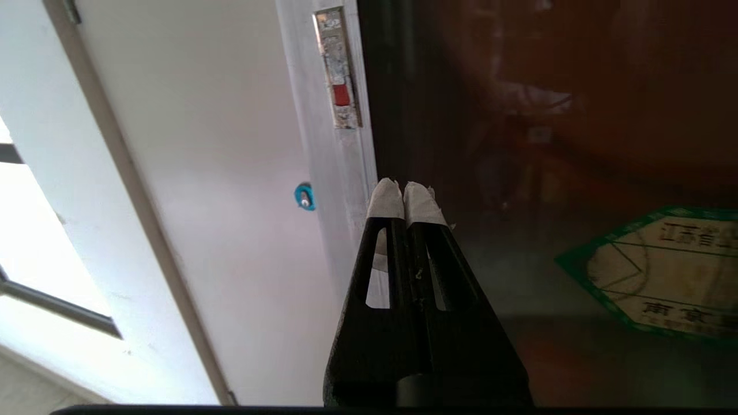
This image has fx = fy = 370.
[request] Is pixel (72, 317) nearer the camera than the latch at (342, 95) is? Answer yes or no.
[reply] no
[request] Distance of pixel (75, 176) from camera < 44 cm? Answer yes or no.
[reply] no
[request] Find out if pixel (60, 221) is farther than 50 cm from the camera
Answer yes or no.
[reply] yes
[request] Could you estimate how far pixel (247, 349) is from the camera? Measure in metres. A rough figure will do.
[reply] 1.00 m
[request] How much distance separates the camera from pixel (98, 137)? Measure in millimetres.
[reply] 820 mm
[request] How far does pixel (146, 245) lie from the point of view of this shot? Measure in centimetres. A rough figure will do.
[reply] 93 cm
